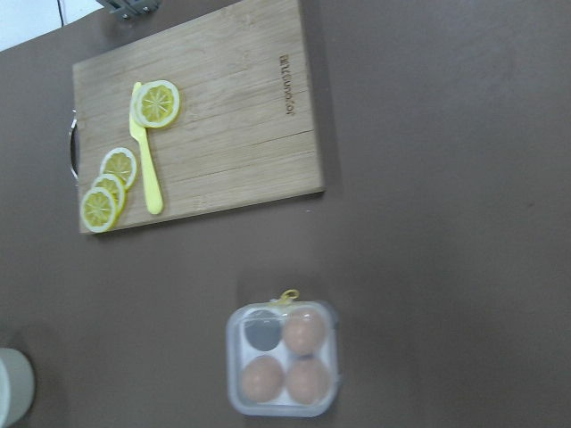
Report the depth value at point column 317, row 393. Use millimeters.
about 378 mm
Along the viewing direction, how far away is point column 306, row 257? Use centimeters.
about 44.3 cm
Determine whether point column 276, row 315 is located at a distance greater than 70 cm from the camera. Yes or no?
no
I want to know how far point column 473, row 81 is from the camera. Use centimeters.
about 39.9 cm
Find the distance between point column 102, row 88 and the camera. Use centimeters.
about 54.6 cm
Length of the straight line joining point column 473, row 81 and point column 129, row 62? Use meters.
about 0.411 m
